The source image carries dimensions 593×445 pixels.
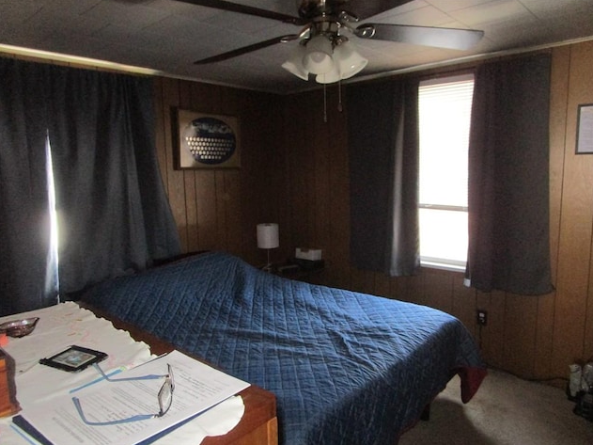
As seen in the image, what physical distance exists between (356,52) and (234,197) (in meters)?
2.21

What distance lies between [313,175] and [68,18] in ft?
7.80

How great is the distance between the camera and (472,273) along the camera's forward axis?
2.90 meters

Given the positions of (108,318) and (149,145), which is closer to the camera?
(108,318)

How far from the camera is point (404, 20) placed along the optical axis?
80.0 inches

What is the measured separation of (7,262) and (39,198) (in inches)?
16.3

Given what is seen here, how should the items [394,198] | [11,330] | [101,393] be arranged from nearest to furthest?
[101,393] < [11,330] < [394,198]

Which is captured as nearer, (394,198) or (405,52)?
(405,52)

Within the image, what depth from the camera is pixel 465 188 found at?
3030 mm

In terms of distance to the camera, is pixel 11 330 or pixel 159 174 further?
pixel 159 174

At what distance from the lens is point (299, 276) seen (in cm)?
368

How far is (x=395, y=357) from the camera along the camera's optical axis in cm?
181

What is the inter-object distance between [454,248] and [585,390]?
3.98 feet

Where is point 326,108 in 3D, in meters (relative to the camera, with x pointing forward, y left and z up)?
(3.71, -0.28, 1.06)

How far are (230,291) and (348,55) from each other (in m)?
1.79

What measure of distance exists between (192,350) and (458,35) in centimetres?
183

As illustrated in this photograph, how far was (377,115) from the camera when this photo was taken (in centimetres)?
330

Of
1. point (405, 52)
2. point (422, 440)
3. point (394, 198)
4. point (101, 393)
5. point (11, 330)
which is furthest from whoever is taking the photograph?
point (394, 198)

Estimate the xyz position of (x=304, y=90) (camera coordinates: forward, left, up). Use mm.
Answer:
(3845, -73, 1275)

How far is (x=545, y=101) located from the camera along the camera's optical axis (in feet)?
8.41

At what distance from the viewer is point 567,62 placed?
251cm

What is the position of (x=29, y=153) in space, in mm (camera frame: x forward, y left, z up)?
(2417, 1624, 417)

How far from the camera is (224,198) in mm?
3599
